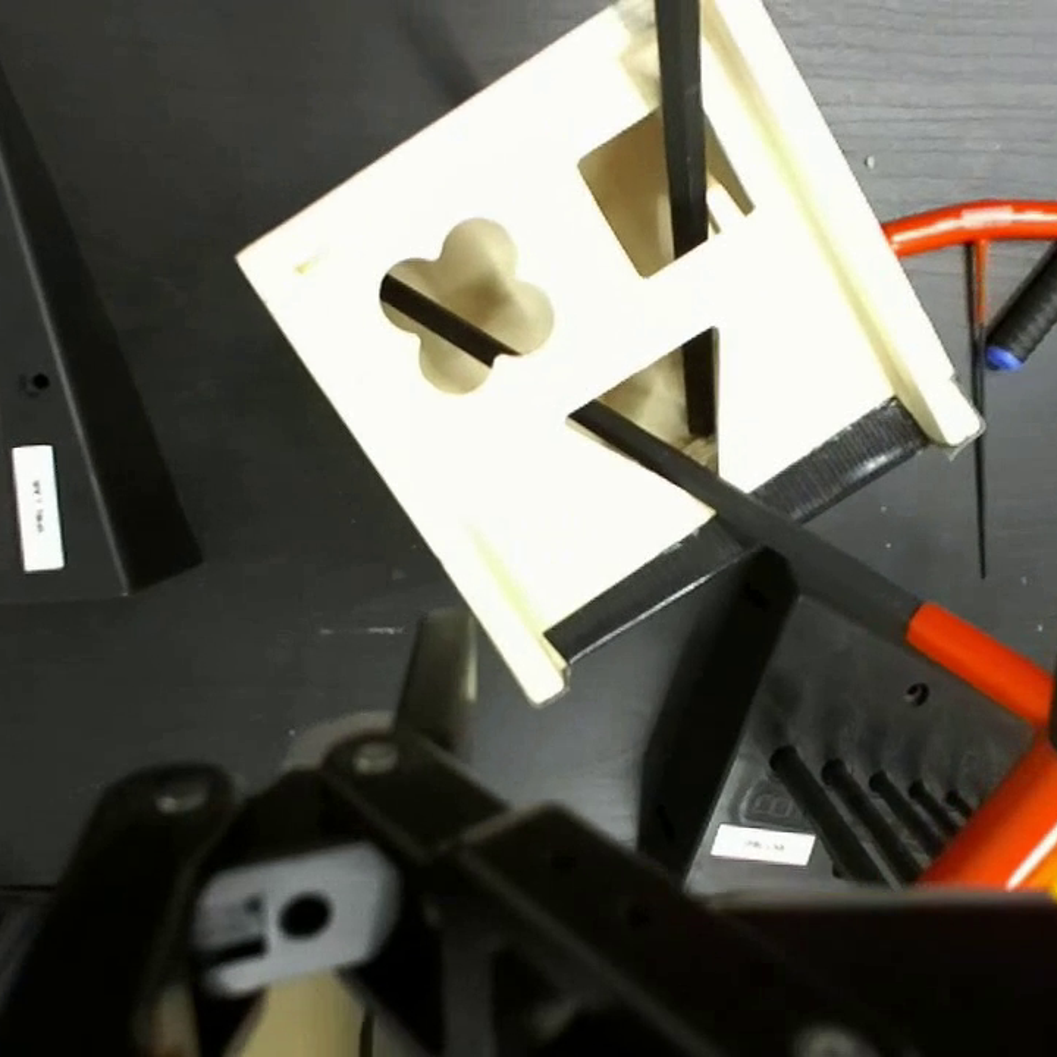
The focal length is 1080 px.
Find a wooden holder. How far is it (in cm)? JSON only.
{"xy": [494, 477], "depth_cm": 28.2}
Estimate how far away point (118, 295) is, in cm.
38.8
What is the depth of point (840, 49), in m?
0.388
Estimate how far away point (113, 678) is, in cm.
42.4
